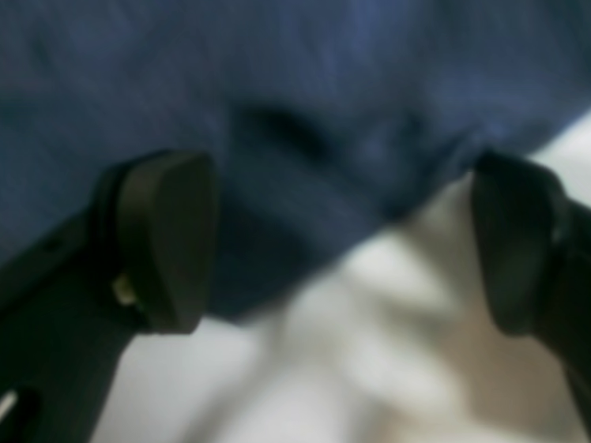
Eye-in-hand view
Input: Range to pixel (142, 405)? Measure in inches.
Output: 6.8
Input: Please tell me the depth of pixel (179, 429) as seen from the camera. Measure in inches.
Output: 6.6
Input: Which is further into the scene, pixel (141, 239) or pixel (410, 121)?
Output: pixel (410, 121)
